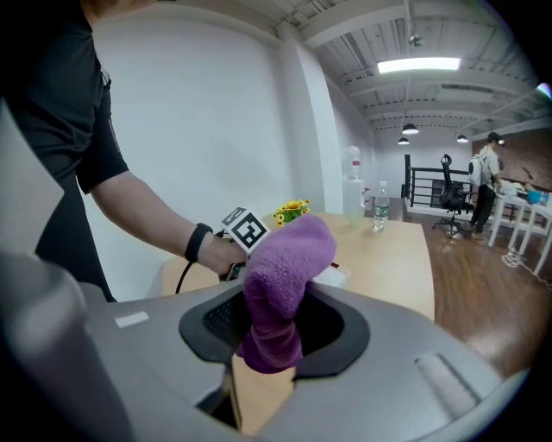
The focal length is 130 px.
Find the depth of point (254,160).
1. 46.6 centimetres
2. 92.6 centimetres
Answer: 2
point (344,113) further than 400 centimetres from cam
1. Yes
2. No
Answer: 2
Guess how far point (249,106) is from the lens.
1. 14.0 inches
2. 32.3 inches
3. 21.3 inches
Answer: 2
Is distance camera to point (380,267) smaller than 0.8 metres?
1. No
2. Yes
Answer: 2
